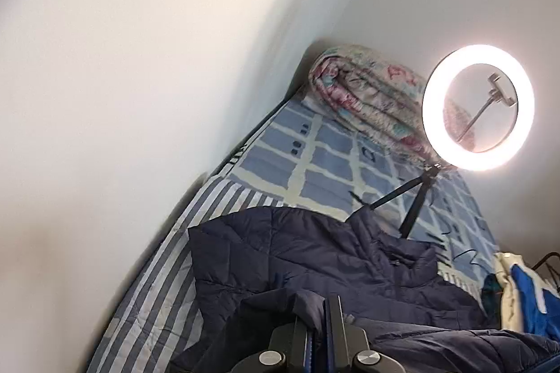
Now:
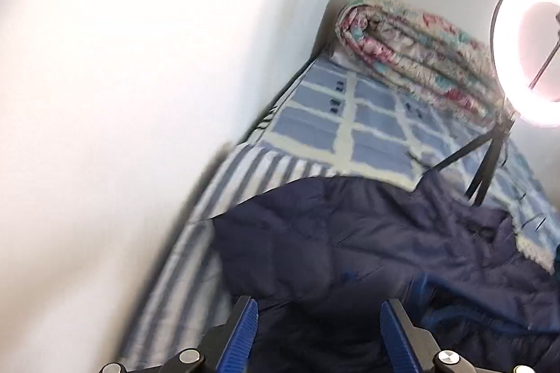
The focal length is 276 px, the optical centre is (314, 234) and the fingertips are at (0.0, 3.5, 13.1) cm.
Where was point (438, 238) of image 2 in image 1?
[359, 260]
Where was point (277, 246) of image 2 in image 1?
[233, 251]
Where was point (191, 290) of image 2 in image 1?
[169, 275]
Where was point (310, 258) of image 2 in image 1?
[255, 262]
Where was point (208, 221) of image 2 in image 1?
[185, 230]
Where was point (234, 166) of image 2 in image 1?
[207, 193]
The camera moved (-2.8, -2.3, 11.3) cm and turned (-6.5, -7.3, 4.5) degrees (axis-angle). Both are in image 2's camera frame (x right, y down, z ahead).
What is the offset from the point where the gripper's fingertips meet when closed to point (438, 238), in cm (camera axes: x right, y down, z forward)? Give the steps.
Match in image 1: (359, 260)
Lens distortion: too large to triangulate
Depth ≈ 33.8 cm
Right of the camera ≈ 16.3 cm
Down from the camera ≈ 0.5 cm
Offset = (right, down, depth) - fingertips = (16.3, 0.5, 33.8) - (0.0, 3.5, 13.1) = (16.3, -3.0, 20.7) cm
Between the fingers? no
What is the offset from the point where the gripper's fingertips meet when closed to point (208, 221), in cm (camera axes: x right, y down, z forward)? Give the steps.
Match in image 1: (185, 230)
Lens distortion: too large to triangulate
Depth ≈ 27.0 cm
Right of the camera ≈ -11.0 cm
Down from the camera ≈ -1.3 cm
Offset = (right, down, depth) - fingertips = (-11.0, -1.3, 27.0) - (0.0, 3.5, 13.1) = (-11.0, -4.8, 13.9) cm
Between the fingers? no
